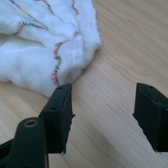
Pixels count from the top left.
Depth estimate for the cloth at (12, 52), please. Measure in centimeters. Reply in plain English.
Along the camera's viewing axis, the cloth at (12, 52) is 15.4 cm out.
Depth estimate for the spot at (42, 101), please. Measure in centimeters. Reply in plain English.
Along the camera's viewing axis, the spot at (42, 101) is 15.5 cm out.
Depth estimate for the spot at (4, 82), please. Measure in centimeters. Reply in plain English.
Along the camera's viewing axis, the spot at (4, 82) is 16.4 cm out.
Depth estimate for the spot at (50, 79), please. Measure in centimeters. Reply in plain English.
Along the camera's viewing axis, the spot at (50, 79) is 14.6 cm out.
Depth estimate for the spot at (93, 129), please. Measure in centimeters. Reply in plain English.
Along the camera's viewing axis, the spot at (93, 129) is 14.1 cm out.
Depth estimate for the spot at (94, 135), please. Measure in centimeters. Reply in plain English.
Along the camera's viewing axis, the spot at (94, 135) is 13.8 cm out.
